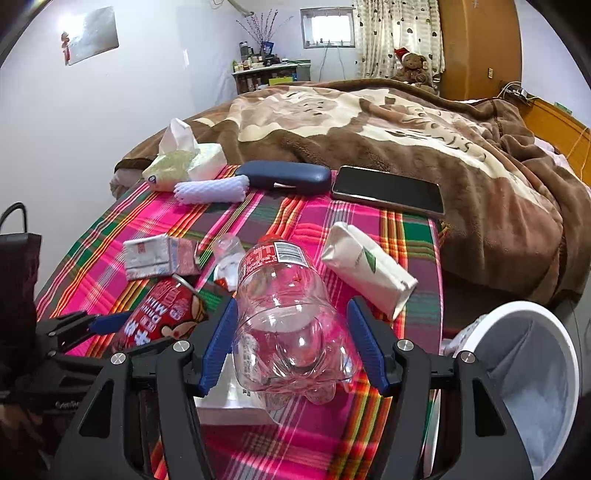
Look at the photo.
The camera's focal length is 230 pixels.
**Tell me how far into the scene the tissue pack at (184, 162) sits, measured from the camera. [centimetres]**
about 32.4 cm

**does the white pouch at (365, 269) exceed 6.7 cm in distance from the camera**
yes

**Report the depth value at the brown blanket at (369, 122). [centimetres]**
about 69.4 cm

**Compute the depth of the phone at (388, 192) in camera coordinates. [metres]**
about 0.276 m

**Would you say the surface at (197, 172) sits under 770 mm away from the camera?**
yes

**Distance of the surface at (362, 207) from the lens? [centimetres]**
about 27.2 cm

